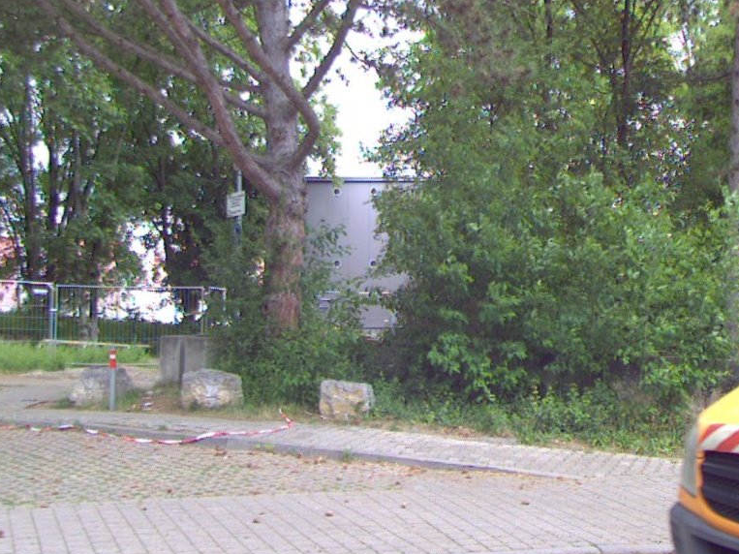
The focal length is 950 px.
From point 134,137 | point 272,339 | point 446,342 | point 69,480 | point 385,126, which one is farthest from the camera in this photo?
point 134,137

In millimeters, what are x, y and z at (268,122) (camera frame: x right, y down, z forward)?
(-1508, -2222, 14516)

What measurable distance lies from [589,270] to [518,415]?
214 centimetres

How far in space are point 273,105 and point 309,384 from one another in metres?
4.25

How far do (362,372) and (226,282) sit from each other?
260cm

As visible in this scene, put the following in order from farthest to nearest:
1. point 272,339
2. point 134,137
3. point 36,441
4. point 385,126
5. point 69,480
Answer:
point 134,137
point 385,126
point 272,339
point 36,441
point 69,480

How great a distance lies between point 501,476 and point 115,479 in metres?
3.58

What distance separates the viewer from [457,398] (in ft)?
42.6

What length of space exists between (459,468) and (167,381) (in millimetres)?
6977

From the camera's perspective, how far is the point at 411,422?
1189cm

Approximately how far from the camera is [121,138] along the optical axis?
36.5m

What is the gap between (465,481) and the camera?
8.73m

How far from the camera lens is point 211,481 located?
8423mm

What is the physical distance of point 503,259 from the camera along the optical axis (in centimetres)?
1291

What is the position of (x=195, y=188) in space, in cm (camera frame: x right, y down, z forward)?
(-675, -328, 3755)

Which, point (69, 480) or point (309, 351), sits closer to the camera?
point (69, 480)

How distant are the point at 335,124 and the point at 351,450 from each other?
31655 mm

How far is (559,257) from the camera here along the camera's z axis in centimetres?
1266

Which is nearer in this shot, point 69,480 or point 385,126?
point 69,480

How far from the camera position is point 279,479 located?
8.67m

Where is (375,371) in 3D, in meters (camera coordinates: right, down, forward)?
(0.08, 1.28, 13.33)

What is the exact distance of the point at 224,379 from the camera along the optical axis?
13199mm

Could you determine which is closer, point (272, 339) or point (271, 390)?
point (271, 390)
